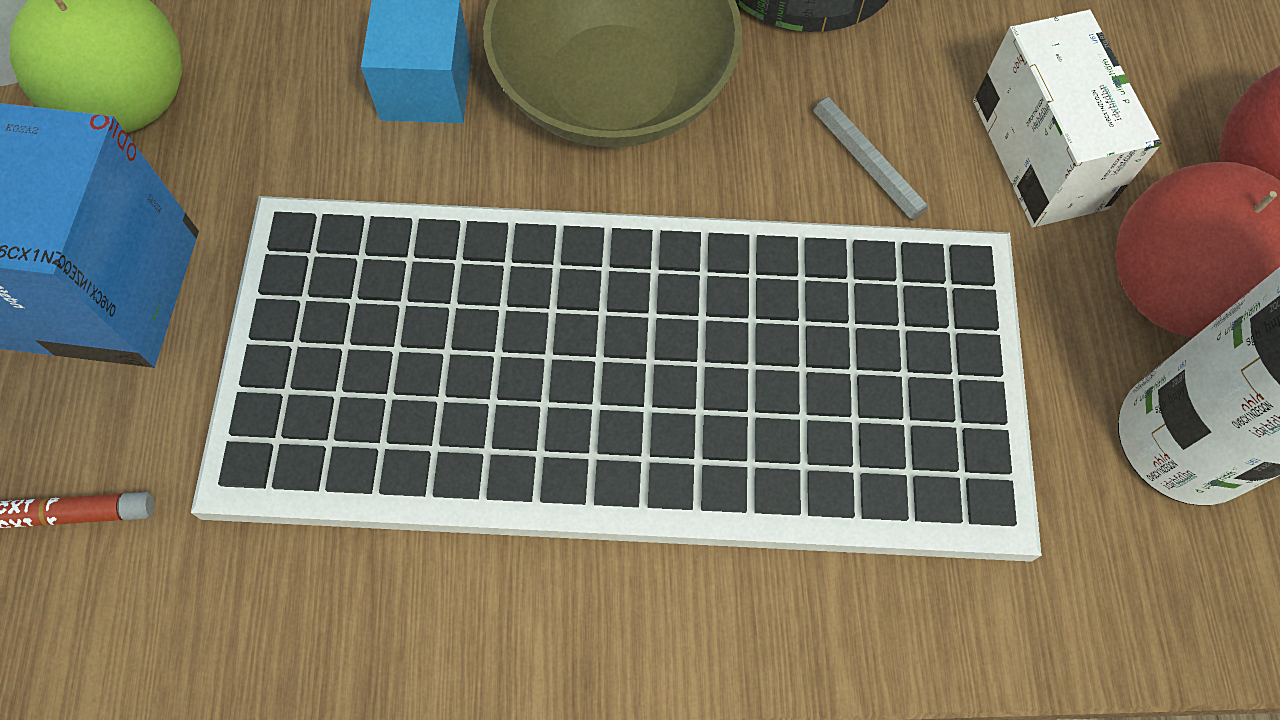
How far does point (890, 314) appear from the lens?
1.329ft

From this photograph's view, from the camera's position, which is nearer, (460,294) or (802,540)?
(802,540)

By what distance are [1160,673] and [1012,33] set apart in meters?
0.24

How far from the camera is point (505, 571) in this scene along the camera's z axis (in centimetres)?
38.3

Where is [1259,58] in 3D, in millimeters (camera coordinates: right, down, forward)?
(276, -134, 475)

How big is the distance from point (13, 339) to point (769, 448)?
28.5 cm

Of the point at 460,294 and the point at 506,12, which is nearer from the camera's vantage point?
the point at 460,294

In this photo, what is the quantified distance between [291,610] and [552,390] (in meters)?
0.12

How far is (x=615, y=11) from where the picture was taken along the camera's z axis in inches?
18.56

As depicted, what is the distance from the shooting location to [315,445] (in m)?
0.39

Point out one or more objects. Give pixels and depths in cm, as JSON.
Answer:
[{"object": "keyboard", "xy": [625, 380], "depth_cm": 39.3}, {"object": "block", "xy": [417, 60], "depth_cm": 42.5}]

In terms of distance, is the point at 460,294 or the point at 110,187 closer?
the point at 110,187

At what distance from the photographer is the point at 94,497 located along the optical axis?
382mm

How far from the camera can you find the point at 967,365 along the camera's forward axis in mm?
398

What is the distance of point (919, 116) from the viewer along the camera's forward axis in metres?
0.46

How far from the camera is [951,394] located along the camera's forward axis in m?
0.39

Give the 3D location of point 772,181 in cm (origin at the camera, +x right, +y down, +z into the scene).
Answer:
(5.6, -7.5, 44.7)

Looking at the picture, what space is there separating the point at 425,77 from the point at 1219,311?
312mm
